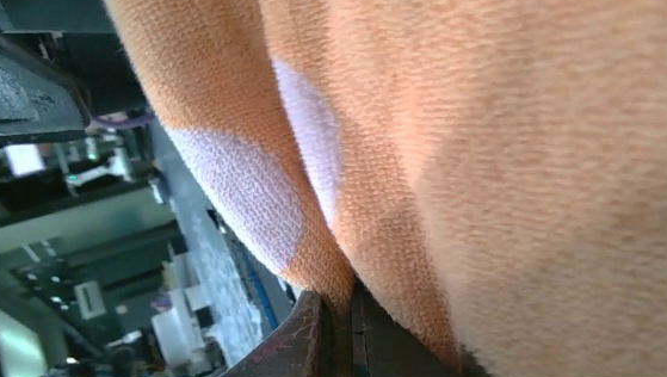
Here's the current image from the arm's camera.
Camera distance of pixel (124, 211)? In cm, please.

I'd estimate 457.5 cm.

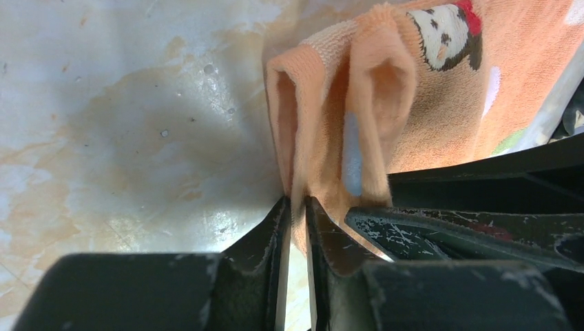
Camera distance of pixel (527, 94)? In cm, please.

I'd estimate 22.5 cm.

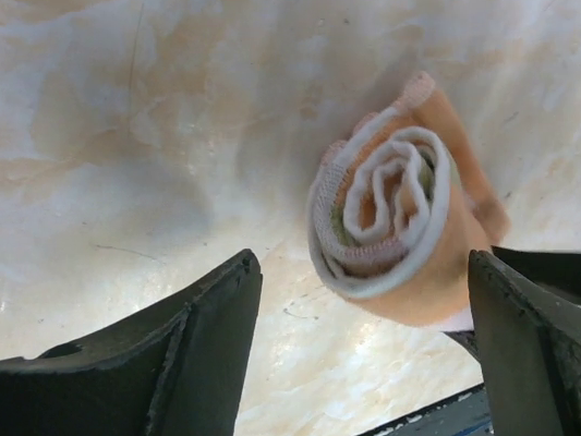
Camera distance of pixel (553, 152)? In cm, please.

I'd estimate 24.9 cm.

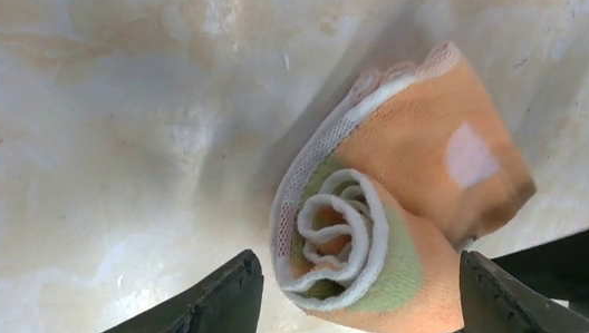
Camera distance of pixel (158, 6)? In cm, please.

I'd estimate 14.0 cm.

